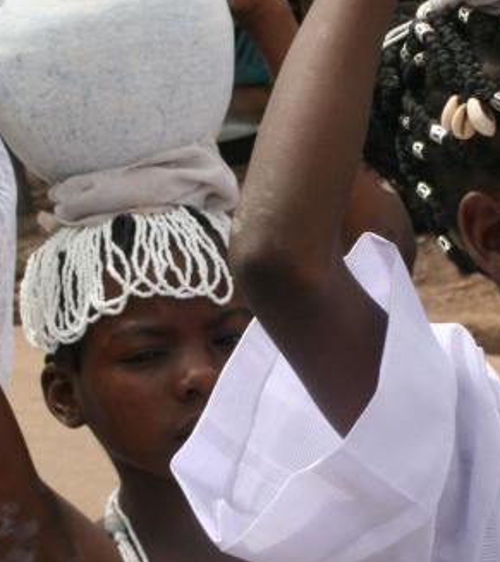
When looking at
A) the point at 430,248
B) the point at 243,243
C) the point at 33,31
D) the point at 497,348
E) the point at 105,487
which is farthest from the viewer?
the point at 430,248

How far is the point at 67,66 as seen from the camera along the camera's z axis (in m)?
2.40

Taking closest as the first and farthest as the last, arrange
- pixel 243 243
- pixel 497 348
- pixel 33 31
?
pixel 243 243 < pixel 33 31 < pixel 497 348

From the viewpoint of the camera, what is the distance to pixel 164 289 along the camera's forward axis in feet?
8.25

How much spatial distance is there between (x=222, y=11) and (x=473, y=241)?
25.2 inches

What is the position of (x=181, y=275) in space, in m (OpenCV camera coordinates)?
(-0.09, -0.01, 2.52)

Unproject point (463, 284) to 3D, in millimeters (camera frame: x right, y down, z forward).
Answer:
(1158, 19, 10103)

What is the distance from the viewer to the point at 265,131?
178 cm

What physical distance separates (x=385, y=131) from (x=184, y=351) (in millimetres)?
533

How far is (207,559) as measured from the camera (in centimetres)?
252

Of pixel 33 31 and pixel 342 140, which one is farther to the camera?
pixel 33 31

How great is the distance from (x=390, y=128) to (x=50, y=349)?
0.73m

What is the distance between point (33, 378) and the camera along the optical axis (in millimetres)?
9638

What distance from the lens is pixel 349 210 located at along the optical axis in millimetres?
2470

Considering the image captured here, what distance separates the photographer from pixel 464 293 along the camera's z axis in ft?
32.4

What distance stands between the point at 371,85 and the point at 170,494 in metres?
0.94

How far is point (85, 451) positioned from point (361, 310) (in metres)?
5.91

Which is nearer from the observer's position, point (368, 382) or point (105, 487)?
point (368, 382)

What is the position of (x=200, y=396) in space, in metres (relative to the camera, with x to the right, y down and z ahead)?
(-0.07, 0.15, 2.51)

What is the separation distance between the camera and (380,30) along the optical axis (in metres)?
1.80

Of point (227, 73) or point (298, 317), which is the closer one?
point (298, 317)

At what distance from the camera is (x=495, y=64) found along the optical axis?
1.99m

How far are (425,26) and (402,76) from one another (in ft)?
0.21
